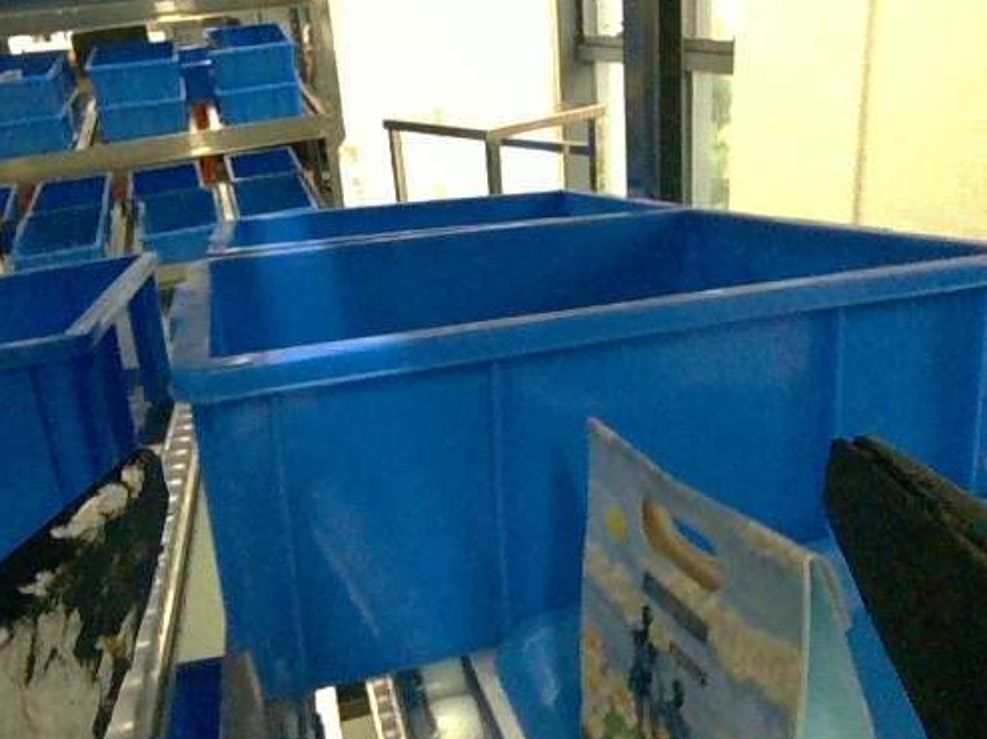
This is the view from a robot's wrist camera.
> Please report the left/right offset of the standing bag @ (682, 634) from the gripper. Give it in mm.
Relative to the jaws, the side-to-side position of the standing bag @ (682, 634) is 74 mm right.
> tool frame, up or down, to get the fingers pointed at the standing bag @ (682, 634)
In the gripper's frame, pointing straight at the standing bag @ (682, 634) requires the gripper to move down.
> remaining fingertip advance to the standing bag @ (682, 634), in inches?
For the fingertips to be even with the standing bag @ (682, 634), the arm must advance 4 in.
